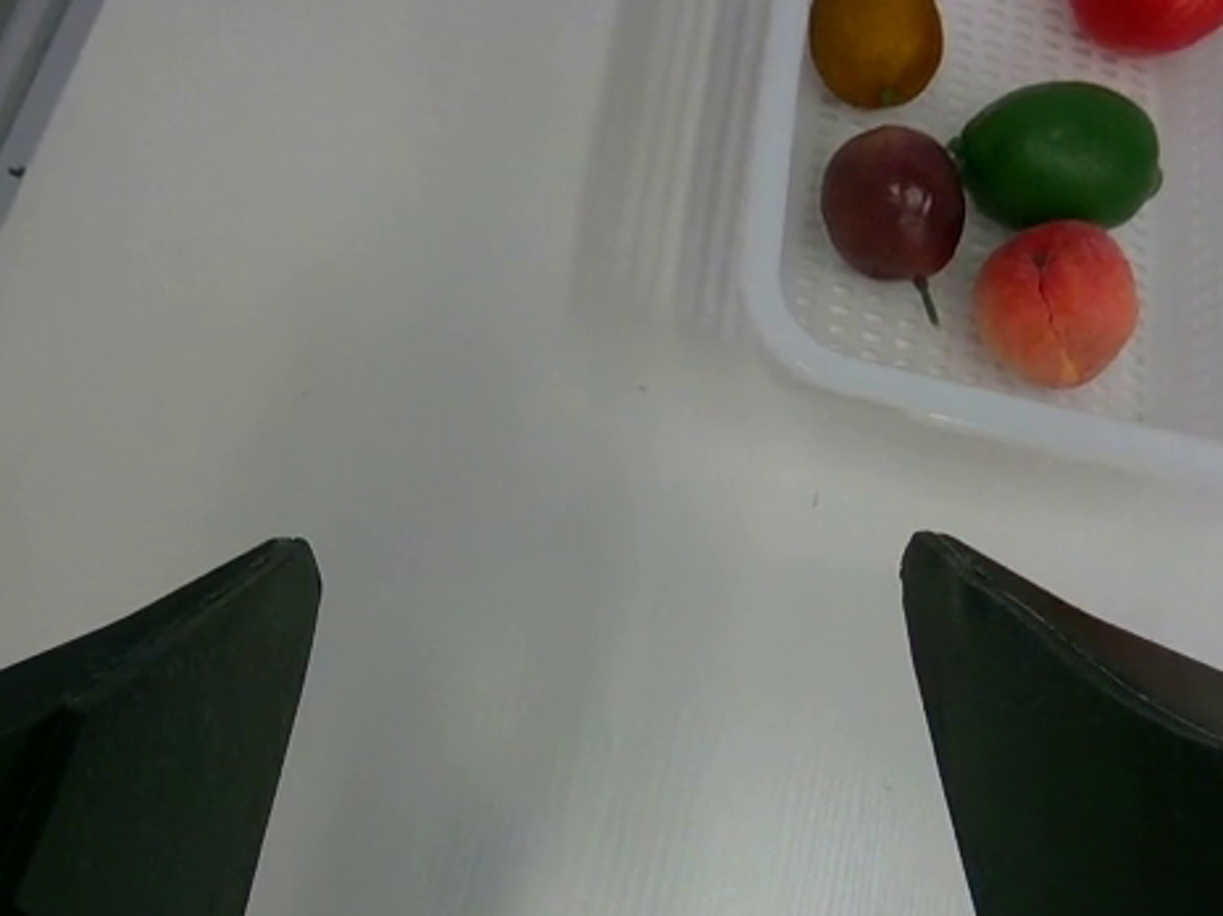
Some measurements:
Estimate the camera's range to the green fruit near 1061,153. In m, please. 0.423 metres
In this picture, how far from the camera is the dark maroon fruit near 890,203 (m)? 0.412 metres
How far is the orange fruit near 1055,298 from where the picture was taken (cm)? 40.4 centimetres
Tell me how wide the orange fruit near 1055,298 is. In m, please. 0.062 metres
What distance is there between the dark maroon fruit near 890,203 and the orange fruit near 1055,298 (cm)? 7.5 centimetres
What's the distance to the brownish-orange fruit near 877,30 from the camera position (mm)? 442 millimetres
